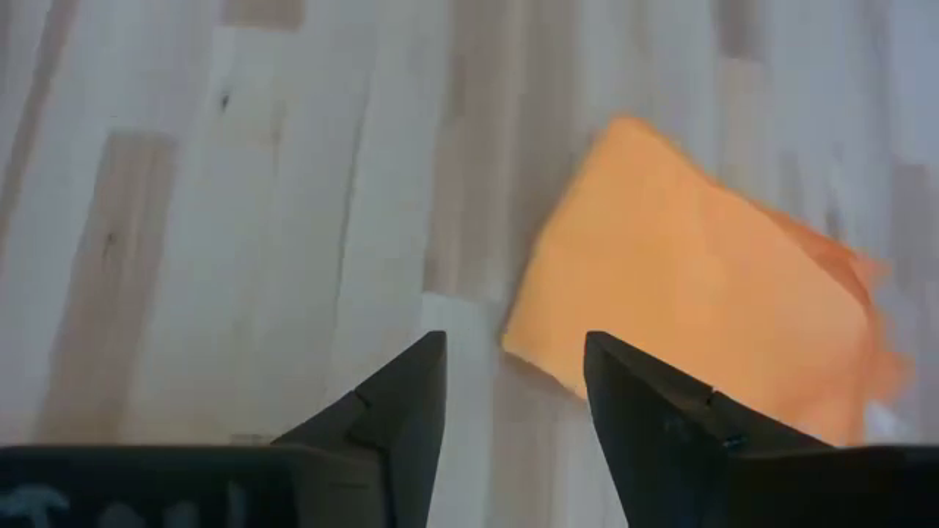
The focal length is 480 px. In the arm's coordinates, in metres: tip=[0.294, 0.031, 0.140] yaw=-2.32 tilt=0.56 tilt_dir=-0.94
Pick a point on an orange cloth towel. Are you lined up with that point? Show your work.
Orange cloth towel: pixel (672, 266)
Spot straight below the gripper: (458, 354)
Error right in the picture ≈ 0.128 m
Error up in the picture ≈ 0.052 m
Picture right, in the arm's axes = (cos(yaw), sin(yaw)) = (cos(-2.32), sin(-2.32)) = (-0.681, -0.732)
Picture up, in the arm's axes = (-sin(yaw), cos(yaw)) = (0.732, -0.681)
Move = error right * picture right + error up * picture up = 0.128 * (-0.681, -0.732) + 0.052 * (0.732, -0.681) = (-0.049, -0.129) m
Goal = tip + move = (0.294, 0.031) + (-0.049, -0.129) = (0.245, -0.098) m
Distance to move = sqrt((-0.049)^2 + (-0.129)^2) = 0.138 m
Lined up (within 0.02 m)? 0.138 >= 0.02, so no
